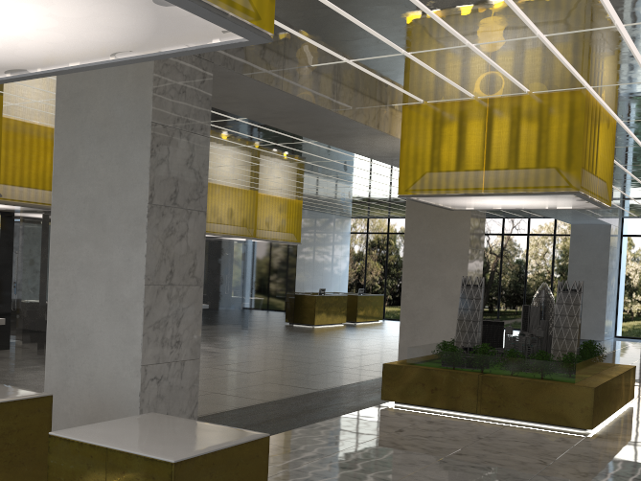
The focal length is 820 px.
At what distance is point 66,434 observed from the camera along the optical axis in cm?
650

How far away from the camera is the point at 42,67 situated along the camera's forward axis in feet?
20.5

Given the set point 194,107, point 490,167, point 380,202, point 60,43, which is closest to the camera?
point 60,43

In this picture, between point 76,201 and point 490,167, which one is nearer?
point 76,201

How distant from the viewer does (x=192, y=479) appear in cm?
622

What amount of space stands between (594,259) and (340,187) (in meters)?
15.5

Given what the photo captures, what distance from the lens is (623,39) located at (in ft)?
41.8

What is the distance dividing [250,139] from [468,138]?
21.1 feet

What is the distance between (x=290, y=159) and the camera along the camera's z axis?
990 inches

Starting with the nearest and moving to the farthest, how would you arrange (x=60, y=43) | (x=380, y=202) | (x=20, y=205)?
(x=60, y=43) < (x=20, y=205) < (x=380, y=202)

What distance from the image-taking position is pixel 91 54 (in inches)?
232

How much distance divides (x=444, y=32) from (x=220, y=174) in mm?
18019

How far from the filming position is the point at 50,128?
19.1m

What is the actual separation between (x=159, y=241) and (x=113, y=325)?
121 centimetres

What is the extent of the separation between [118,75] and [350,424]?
7.54m

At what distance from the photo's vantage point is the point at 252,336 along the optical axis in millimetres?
31967

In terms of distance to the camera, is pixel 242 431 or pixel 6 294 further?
pixel 6 294

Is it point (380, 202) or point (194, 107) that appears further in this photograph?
point (380, 202)

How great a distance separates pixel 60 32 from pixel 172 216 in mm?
5216

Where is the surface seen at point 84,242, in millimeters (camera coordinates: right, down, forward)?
(-2984, 7, 10311)

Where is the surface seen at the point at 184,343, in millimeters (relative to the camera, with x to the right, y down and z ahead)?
(-1745, 1350, 10728)

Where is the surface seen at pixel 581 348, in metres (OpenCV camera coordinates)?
(5.57, 2.46, 20.59)

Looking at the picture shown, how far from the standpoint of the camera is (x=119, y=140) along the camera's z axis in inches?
400
